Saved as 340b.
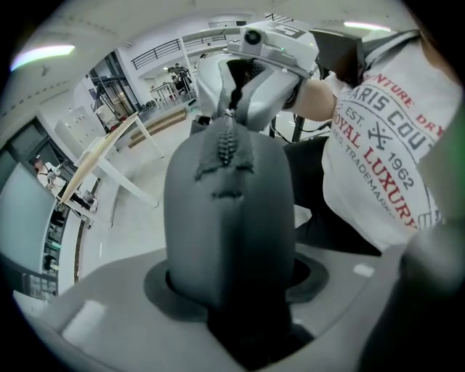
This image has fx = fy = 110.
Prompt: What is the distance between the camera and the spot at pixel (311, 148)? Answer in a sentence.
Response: Its depth is about 319 mm.

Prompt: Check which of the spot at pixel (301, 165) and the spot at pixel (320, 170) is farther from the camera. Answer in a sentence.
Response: The spot at pixel (301, 165) lies farther out.

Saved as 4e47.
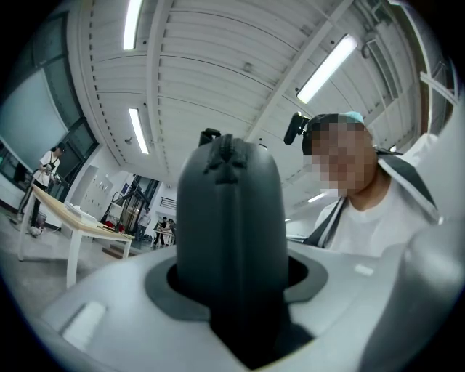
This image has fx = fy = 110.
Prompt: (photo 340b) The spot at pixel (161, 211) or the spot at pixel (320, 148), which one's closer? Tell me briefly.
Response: Should be the spot at pixel (320, 148).

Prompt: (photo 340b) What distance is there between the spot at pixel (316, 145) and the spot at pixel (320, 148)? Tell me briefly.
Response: Just about 21 mm.

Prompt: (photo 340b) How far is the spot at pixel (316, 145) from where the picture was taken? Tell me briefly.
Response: Estimated at 307 mm.

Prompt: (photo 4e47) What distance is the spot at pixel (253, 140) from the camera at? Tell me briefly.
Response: Depth: 2113 mm.

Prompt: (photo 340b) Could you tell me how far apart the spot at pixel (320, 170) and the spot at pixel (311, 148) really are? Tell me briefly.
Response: 87 mm or so.

